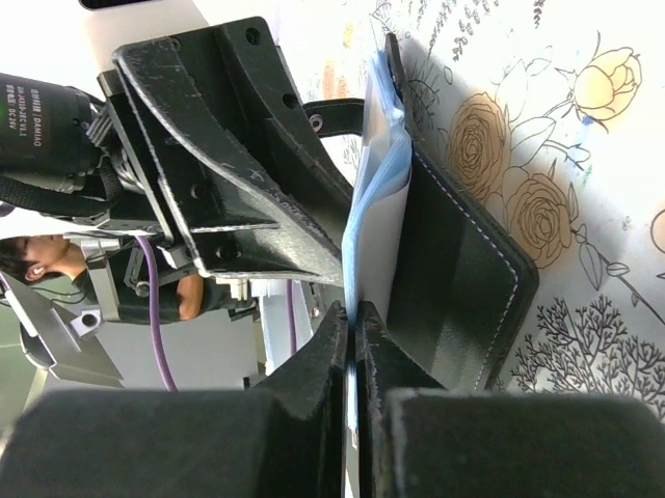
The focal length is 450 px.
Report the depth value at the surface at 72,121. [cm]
Its depth is about 23.4 cm.
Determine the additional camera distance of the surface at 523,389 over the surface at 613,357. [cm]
It's 3.3 cm deeper.
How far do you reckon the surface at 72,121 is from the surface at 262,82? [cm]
My estimate is 11.1 cm.
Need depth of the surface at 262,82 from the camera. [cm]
Estimated at 19.2 cm.
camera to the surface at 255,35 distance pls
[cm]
I'd say 20.0 cm.
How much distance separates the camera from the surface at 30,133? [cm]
22.3 cm.
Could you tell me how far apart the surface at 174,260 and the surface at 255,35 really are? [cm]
My estimate is 10.8 cm.
